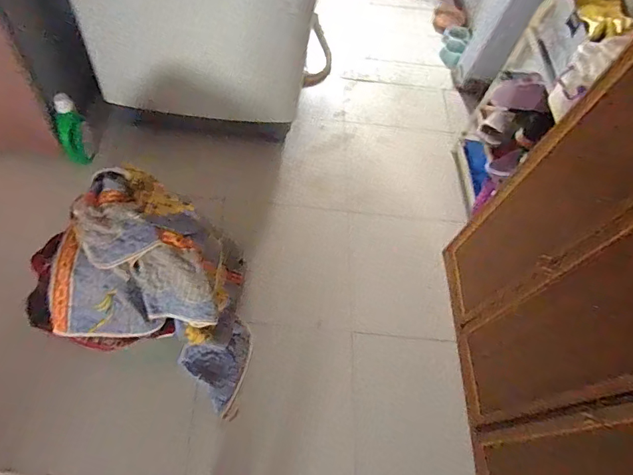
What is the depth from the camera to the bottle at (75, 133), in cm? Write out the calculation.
Edges: (58, 92), (85, 164)
Real size across the line of sight: about 29.9 cm
Size in the image = sqrt((85 - 58)^2 + (164 - 92)^2) = 77 px
Focal length: about 430 px
Depth = focal length * real size / size in the image = 430 * 29.9 / 77 = 167.0 cm
